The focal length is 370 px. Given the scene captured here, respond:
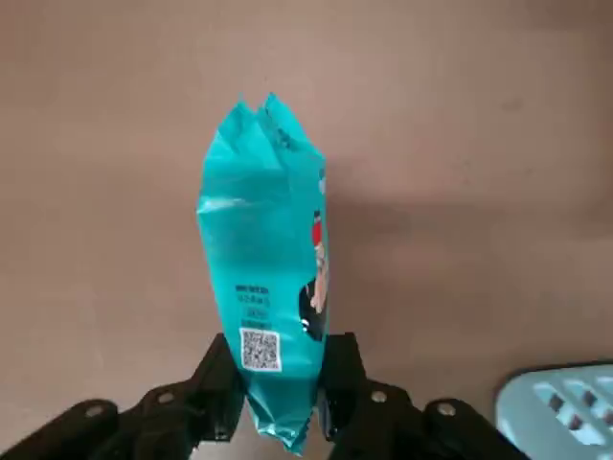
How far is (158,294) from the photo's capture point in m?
0.265

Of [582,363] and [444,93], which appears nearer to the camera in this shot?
[444,93]

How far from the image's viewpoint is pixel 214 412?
10.3 cm

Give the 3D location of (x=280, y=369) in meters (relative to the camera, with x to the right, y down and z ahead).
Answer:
(-0.009, 0.039, 0.108)

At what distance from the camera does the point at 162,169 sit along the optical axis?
0.797 ft

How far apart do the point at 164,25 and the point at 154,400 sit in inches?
8.48

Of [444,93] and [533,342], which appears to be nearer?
[444,93]

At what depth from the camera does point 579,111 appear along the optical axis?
0.216 m

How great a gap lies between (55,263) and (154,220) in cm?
8.5

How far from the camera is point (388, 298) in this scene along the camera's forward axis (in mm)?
253

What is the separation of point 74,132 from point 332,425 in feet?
0.796

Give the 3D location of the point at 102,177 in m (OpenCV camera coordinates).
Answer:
(-0.139, -0.038, 0.247)

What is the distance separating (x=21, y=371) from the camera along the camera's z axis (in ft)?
0.948

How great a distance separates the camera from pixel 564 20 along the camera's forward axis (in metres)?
0.206

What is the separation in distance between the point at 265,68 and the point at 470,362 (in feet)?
0.786

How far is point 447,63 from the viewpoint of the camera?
216mm

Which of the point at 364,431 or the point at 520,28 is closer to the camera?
the point at 364,431
